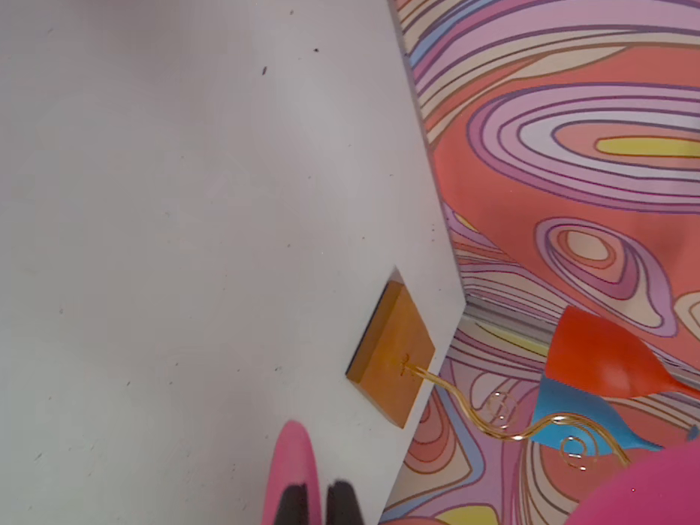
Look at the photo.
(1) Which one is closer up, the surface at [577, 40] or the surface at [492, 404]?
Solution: The surface at [577, 40]
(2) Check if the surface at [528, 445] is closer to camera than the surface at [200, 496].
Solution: No
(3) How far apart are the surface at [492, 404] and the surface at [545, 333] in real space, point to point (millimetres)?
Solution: 153 mm
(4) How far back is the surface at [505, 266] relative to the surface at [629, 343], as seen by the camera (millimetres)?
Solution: 271 mm
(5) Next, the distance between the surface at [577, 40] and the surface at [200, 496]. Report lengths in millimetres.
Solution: 485 mm
